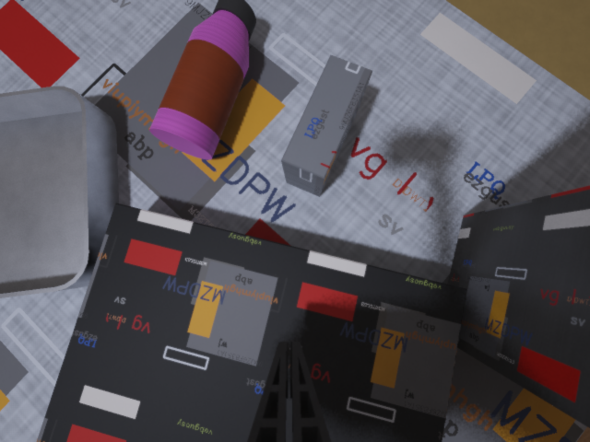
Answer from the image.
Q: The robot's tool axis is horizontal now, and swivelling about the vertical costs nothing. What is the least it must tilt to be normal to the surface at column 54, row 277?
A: 90 deg
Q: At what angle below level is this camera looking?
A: 83 deg
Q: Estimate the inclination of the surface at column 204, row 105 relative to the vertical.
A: 51 deg
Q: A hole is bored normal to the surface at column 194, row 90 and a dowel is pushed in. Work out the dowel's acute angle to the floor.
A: 74 deg
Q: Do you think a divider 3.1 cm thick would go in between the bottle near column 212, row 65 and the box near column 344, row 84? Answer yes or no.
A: Yes
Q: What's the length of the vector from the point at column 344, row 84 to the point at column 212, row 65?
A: 8.8 cm
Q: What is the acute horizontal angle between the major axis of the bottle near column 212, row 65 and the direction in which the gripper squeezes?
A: 71 deg
